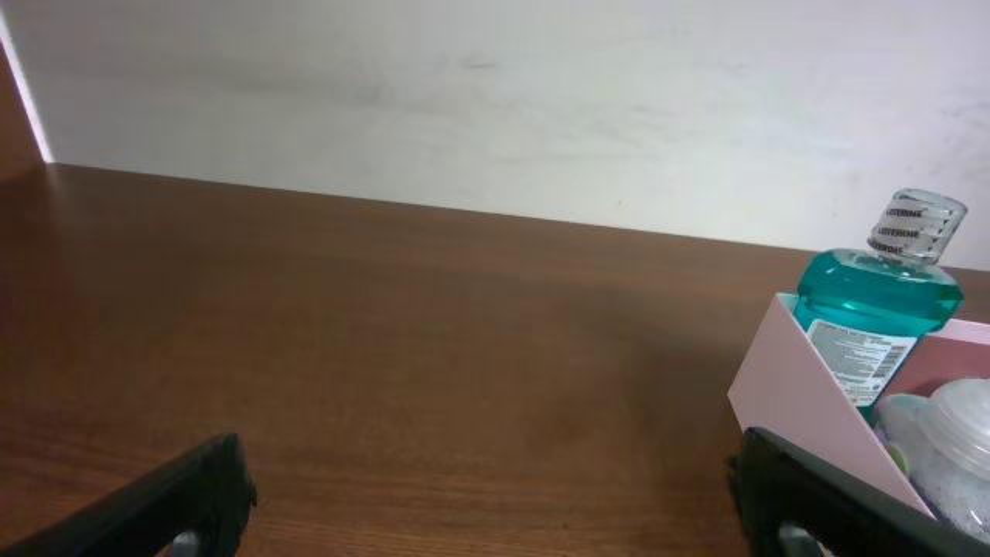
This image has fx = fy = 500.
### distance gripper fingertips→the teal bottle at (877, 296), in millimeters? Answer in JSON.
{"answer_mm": 279}

